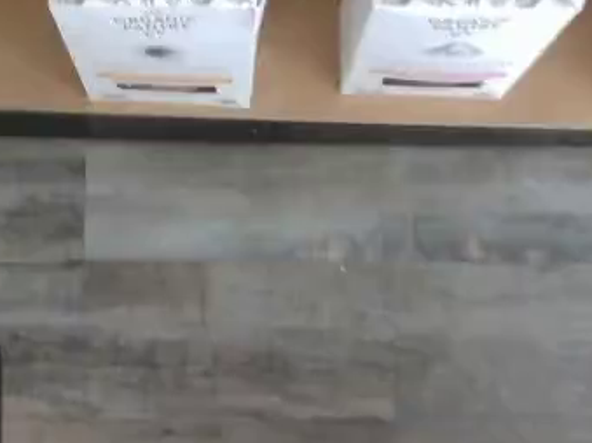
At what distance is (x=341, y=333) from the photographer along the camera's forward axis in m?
0.82

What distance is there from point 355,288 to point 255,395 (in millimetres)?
115

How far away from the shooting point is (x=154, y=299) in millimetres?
821

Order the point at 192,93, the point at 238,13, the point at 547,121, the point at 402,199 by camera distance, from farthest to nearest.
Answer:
1. the point at 402,199
2. the point at 547,121
3. the point at 192,93
4. the point at 238,13

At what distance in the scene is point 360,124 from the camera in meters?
0.80

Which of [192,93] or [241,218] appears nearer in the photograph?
[192,93]

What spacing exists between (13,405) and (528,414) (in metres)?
0.40

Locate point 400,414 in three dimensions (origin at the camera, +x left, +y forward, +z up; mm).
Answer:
(-81, 815, -150)

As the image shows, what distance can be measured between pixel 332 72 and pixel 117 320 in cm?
25.2

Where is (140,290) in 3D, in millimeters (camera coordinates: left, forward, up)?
(123, 822, -54)

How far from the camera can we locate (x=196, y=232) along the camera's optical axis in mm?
835

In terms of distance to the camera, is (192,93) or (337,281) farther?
(337,281)

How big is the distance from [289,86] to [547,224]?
239 millimetres

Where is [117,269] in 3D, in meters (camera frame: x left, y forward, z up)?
(0.141, 0.824, -0.038)

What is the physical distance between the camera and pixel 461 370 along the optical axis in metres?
0.82

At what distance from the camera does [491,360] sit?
828mm

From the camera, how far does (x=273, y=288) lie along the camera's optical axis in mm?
829

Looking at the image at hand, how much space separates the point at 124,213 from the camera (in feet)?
2.74

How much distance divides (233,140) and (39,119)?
156 mm

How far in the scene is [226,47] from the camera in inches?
26.19

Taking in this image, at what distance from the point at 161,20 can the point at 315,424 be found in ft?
1.14

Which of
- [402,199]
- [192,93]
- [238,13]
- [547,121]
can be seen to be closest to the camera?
[238,13]

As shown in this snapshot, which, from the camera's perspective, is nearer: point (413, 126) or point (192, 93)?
point (192, 93)
